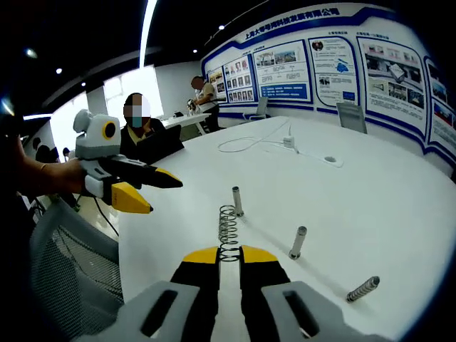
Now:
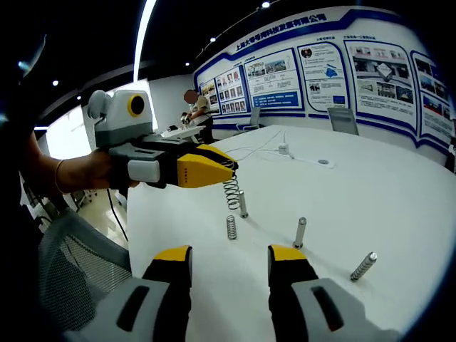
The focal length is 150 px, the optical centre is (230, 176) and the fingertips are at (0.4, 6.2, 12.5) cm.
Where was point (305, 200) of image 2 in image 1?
[307, 202]
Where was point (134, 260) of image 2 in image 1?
[122, 254]
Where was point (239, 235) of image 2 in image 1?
[231, 235]
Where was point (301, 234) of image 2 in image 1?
[299, 244]
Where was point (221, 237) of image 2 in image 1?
[211, 236]
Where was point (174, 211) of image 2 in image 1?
[168, 204]
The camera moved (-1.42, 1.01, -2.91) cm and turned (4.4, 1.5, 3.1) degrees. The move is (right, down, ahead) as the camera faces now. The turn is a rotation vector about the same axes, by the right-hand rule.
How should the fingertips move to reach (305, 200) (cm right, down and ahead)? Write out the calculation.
Match in image 1: (307, 202)
Lens distortion: small
With the camera's turn undone = (307, 202) rotated by (-4.4, -1.5, -3.1) degrees = (305, 209)
Disparity in y = 209 - 200 = 9 px, too small to triangulate
Estimated depth: about 29.7 cm
Right of the camera: about 16.3 cm
Down from the camera: about 5.3 cm
From the fingertips = (right, down, depth) - fingertips = (16.3, 5.3, 29.7) - (0.4, 6.2, 12.5) = (15.9, -0.9, 17.2) cm
Would closing now pinch that exact spot? no
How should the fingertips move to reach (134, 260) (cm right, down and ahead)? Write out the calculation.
Match in image 1: (122, 254)
Lens distortion: too large to triangulate
Estimated depth: about 21.3 cm
Right of the camera: about -18.7 cm
Down from the camera: about 16.3 cm
From the fingertips = (right, down, depth) - fingertips = (-18.7, 16.3, 21.3) - (0.4, 6.2, 12.5) = (-19.1, 10.1, 8.8) cm
Would closing now pinch that exact spot? no
